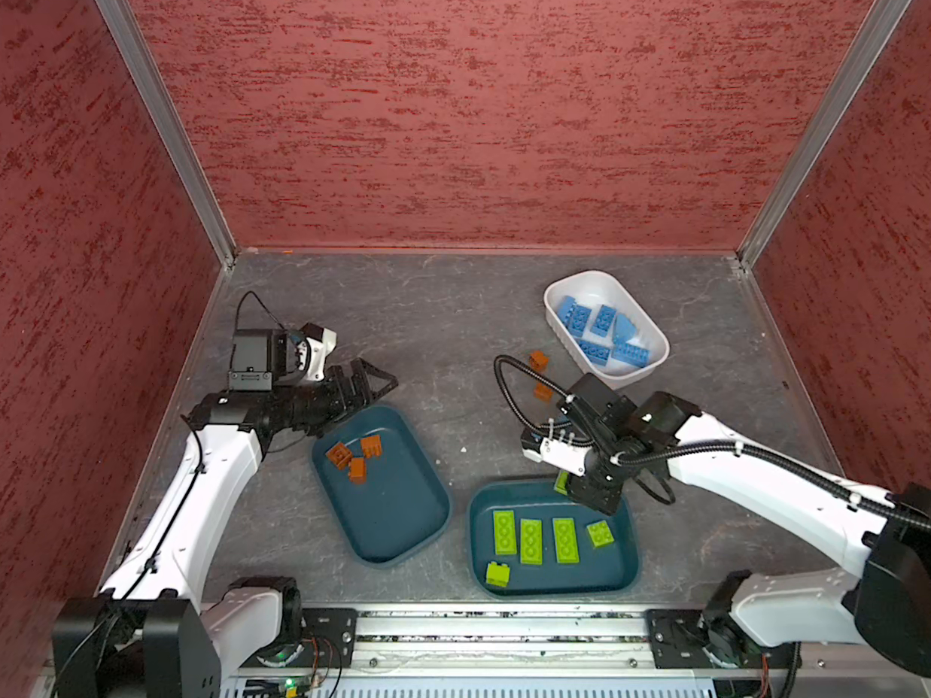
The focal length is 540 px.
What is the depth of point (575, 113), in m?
1.007
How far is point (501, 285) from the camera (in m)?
1.197
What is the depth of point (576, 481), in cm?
72.2
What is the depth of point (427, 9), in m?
0.868
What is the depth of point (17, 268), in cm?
68.4
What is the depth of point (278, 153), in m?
1.084
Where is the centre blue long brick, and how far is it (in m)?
(601, 323), 1.098 m
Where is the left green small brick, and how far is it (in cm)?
(496, 574), 78.3 cm
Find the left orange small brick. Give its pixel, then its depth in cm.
(342, 456), 90.4 cm
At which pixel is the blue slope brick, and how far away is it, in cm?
(623, 329), 109.8 cm
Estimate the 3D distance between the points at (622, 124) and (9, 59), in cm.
93.2
